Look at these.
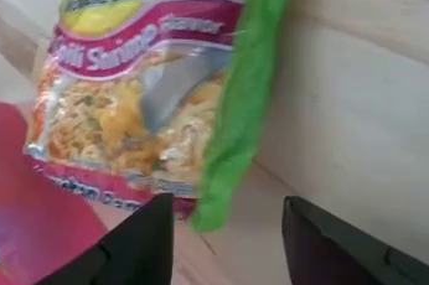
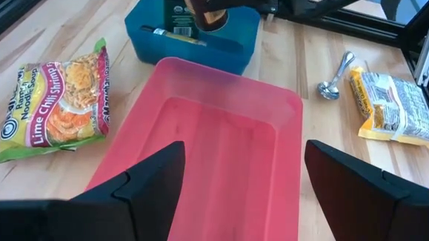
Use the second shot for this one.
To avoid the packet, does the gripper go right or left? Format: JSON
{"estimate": "right"}

